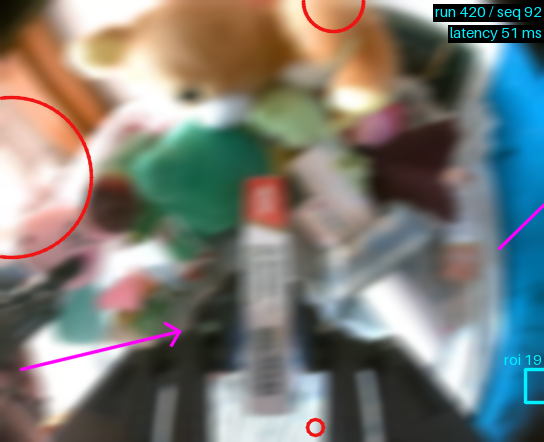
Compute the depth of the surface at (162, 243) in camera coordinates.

207 millimetres.

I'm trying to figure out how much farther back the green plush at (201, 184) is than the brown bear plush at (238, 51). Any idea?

68 millimetres.

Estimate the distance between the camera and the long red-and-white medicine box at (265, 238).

110 millimetres.

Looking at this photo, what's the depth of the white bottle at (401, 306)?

138 millimetres.

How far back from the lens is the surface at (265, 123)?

135 millimetres.

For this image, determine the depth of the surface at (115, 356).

186 millimetres.

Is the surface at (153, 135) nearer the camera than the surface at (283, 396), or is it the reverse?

The surface at (283, 396).

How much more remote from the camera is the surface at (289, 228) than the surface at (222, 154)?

73 millimetres.

